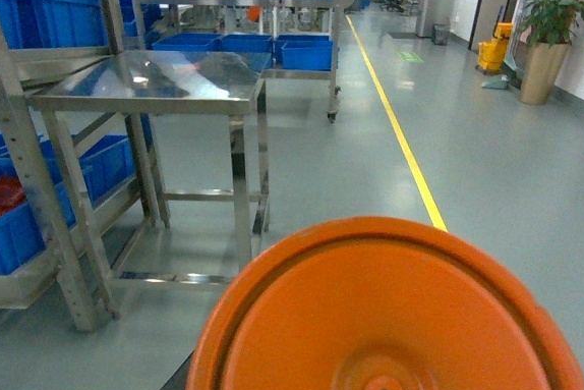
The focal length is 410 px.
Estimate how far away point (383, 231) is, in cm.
7.8
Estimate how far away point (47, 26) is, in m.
1.206
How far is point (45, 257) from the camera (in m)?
1.158
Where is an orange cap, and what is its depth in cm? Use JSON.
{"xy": [389, 342], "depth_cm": 8.0}
